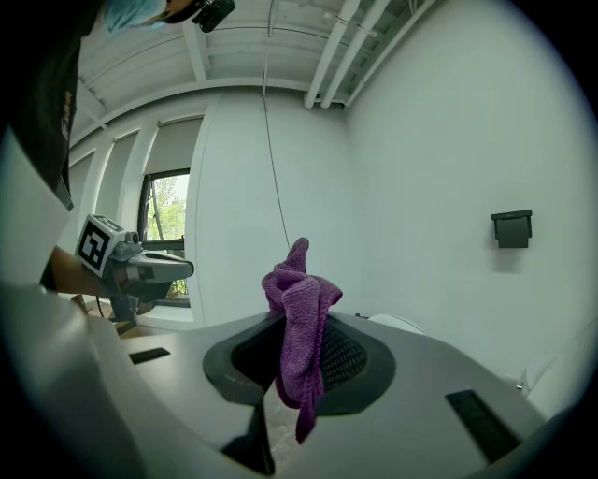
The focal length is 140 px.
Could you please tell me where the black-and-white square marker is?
It is on the side of the white, box-like part of the device at the left.

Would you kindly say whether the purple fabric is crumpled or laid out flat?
Crumpled

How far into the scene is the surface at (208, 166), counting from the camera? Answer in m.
1.008 metres

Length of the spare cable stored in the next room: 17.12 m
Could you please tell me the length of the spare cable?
17.12 m

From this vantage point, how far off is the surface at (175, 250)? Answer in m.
1.113 metres

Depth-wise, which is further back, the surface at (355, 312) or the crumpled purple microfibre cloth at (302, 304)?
The surface at (355, 312)

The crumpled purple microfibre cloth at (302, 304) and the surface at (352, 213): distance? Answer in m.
1.313 metres

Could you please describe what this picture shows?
A gripper holds a bunched-up purple cloth in a white-walled room, with a person wearing a face mask and another handheld device at the left.

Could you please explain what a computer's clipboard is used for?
It temporarily holds copied or cut data so that it can be pasted elsewhere.

